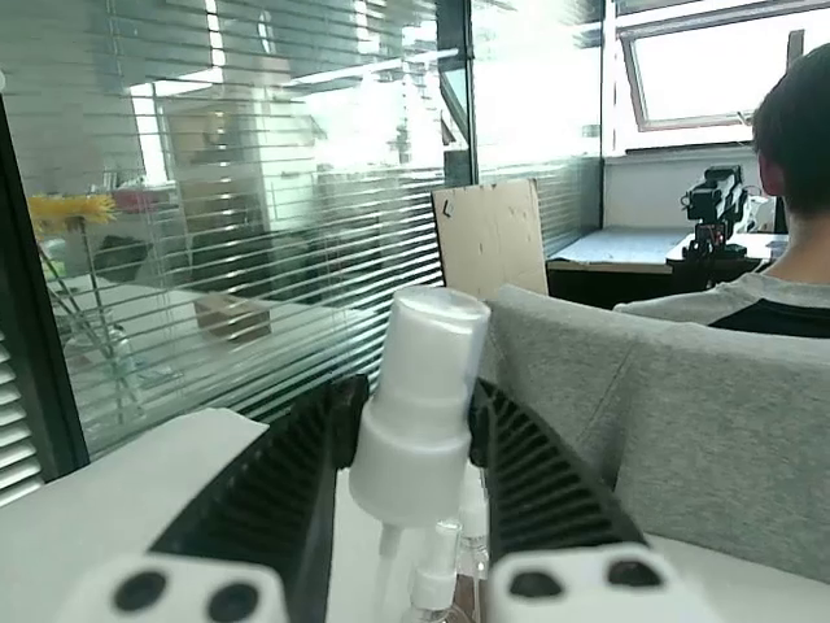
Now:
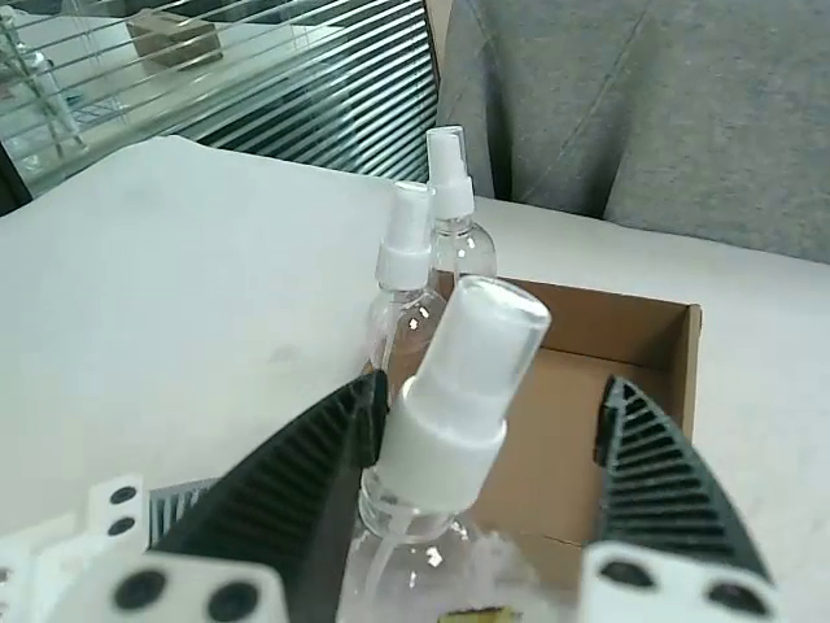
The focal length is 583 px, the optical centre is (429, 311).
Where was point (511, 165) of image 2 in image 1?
hidden
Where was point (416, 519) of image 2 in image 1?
moved
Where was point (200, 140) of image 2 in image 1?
[241, 406]
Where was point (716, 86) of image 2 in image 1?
[692, 420]
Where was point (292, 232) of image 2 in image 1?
hidden
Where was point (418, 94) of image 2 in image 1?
hidden
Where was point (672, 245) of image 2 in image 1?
[673, 551]
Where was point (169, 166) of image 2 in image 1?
[213, 436]
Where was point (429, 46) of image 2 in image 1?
hidden
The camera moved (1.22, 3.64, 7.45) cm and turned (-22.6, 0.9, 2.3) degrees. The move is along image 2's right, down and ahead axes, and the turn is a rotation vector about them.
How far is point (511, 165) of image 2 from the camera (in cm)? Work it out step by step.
Match in image 1: hidden, so can't triangulate
Depth by eye ≈ 53.0 cm
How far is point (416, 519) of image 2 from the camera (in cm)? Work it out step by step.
Match in image 1: it moved, so can't triangulate
Depth by eye ≈ 14.0 cm
